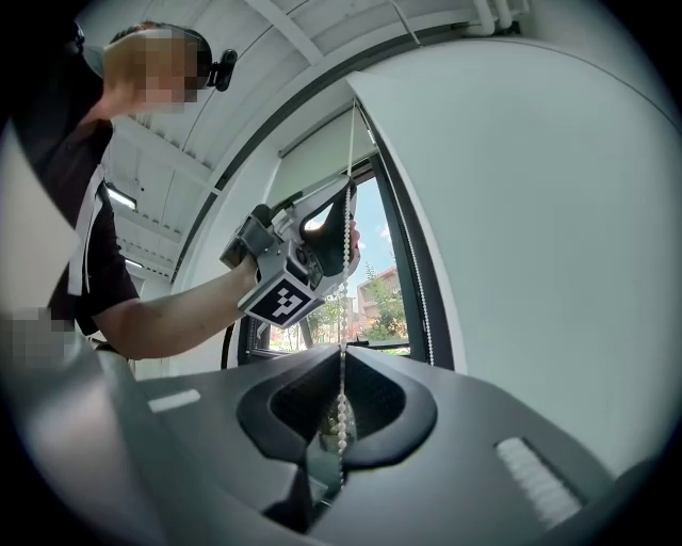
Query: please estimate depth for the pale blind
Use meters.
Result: 0.703
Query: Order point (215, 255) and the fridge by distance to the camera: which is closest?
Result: not in frame
